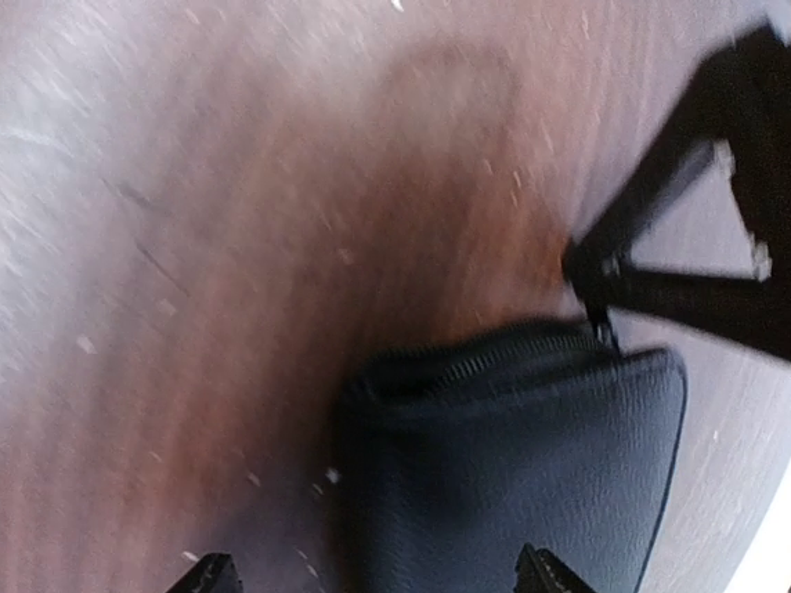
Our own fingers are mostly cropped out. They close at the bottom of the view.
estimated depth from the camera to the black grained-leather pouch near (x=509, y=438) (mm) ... 110
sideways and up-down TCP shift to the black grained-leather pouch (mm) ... right by 33, up by 18
